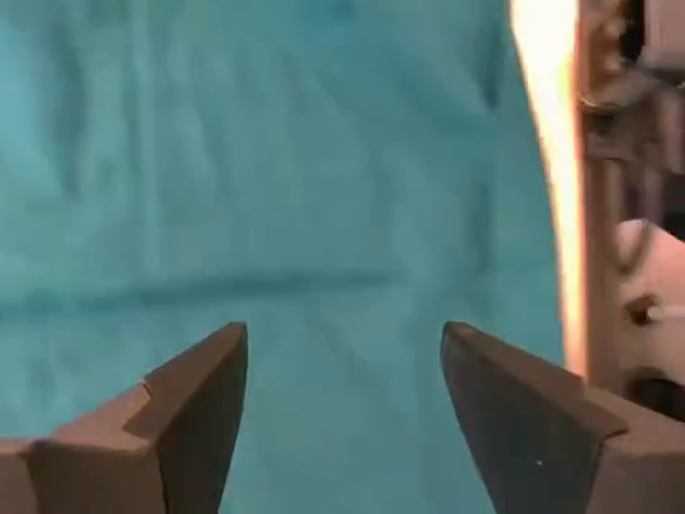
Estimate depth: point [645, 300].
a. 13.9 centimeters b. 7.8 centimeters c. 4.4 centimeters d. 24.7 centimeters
d. 24.7 centimeters
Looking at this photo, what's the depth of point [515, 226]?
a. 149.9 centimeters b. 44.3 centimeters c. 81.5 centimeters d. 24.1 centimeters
d. 24.1 centimeters
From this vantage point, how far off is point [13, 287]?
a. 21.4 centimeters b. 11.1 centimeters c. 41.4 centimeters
a. 21.4 centimeters
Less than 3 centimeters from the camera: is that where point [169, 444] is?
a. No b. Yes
a. No
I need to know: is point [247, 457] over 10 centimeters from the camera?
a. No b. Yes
b. Yes
